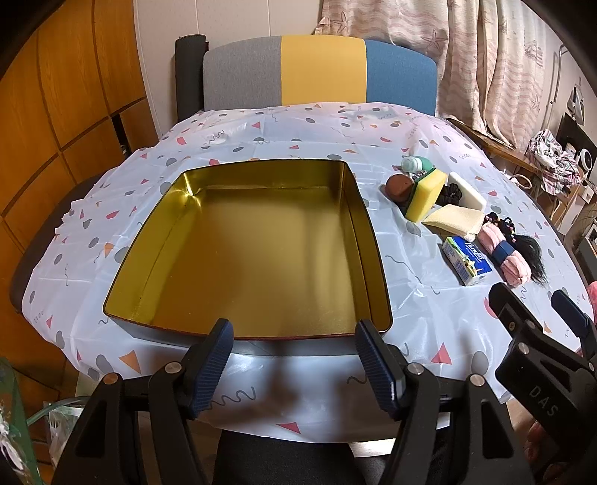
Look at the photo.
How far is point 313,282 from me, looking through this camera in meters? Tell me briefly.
Point 313,282 sits 0.256 metres from the camera.
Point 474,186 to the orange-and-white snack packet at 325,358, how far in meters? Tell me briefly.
I don't see any orange-and-white snack packet in this image.
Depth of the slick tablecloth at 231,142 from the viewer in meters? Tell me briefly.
The distance between the lens and the slick tablecloth at 231,142 is 0.531 metres.
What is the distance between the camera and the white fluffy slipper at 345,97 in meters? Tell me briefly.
I'd need a view that shows the white fluffy slipper, and this one doesn't.
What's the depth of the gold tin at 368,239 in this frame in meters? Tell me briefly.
From the viewpoint of this photo, the gold tin at 368,239 is 0.237 metres away.
